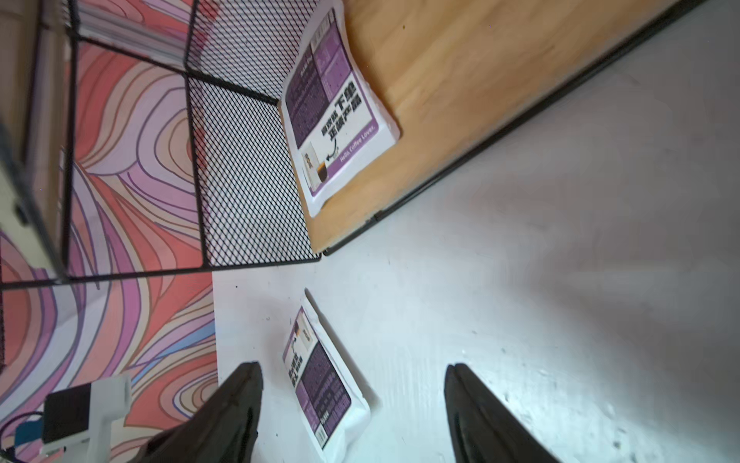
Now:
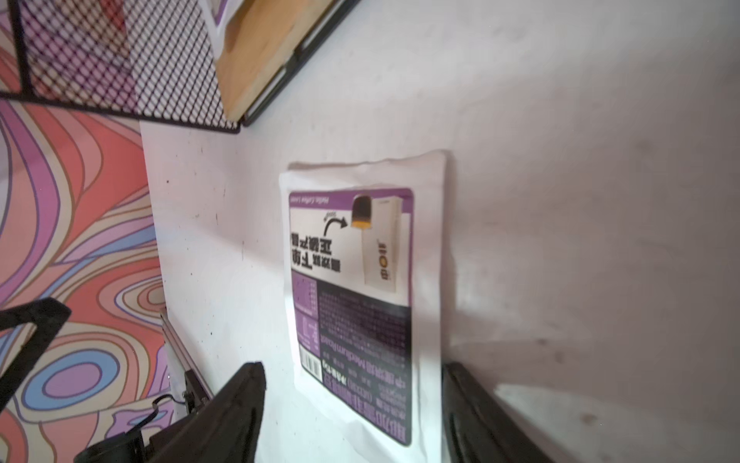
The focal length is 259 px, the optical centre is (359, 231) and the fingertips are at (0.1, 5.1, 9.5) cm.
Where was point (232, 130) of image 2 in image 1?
[315, 258]
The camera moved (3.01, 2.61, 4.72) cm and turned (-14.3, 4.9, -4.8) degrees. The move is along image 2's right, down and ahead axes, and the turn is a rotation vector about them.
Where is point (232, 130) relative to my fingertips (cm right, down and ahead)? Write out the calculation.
Match in image 1: (315, 258)
Lens distortion: small
With the camera's turn undone = (315, 258) rotated by (14.3, -4.9, 4.8) degrees = (292, 188)
Shift in x = 292 - 232 = 60 px
Pixels from centre = 292 - 359 = -67 px
Depth = (focal length * move right - pixels from centre * move ahead) / shift = (259 * 3.01 - (-67) * 4.72) / 60 = (779.59 - (-316.24)) / 60 = 1095.83 / 60 = 18.3 cm
Right of the camera ≈ -9.0 cm
Down from the camera ≈ -6.6 cm
Offset = (right, down, depth) - fingertips = (-9.0, -6.6, 18.3) - (0.1, 5.1, 9.5) = (-9.1, -11.7, 8.8) cm
Between the fingers? no
